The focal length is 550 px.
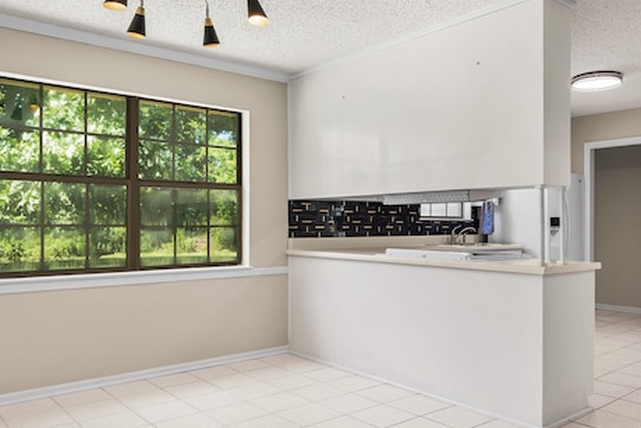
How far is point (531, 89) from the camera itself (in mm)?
3268

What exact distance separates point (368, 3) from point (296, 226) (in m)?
2.42

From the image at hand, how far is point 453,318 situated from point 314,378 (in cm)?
133

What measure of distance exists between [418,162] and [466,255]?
32.4 inches

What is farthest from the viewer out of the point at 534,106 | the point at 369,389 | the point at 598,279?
the point at 598,279

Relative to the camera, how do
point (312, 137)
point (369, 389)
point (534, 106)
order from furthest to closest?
point (312, 137) → point (369, 389) → point (534, 106)

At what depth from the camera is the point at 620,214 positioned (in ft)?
24.0

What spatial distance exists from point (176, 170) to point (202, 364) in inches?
66.2

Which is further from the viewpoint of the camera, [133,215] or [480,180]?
[133,215]

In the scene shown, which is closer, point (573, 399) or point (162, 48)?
point (573, 399)

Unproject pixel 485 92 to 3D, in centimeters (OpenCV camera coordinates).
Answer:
(109, -80, 355)

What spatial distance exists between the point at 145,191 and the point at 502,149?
9.38 ft

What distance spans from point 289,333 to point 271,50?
2.62 metres

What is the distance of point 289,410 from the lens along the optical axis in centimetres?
364

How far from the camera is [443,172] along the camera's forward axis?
3.86 m

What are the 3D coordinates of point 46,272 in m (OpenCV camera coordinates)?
(-2.01, 0.43, 4.18)

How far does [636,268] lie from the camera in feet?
23.4

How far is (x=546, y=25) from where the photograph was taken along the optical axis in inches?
127

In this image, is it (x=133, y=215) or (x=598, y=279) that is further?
(x=598, y=279)

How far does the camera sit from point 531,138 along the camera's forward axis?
326 centimetres

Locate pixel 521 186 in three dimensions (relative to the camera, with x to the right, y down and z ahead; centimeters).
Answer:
(126, -17, 336)

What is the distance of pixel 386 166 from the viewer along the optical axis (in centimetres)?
436

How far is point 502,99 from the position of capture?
345 centimetres
